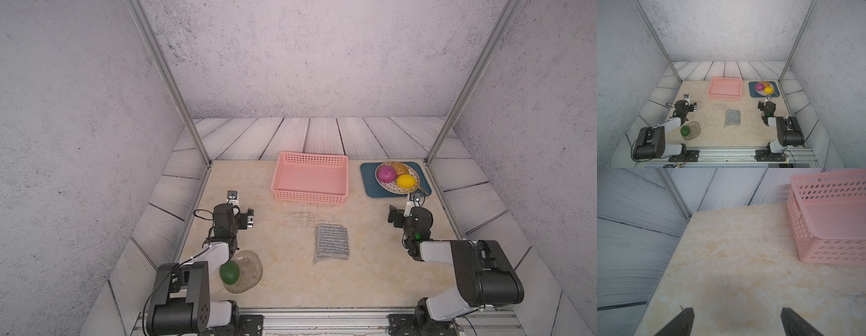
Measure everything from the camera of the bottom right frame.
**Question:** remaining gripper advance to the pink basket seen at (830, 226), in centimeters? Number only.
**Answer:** 20

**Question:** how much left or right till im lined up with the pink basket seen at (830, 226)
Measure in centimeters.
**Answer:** right: 27

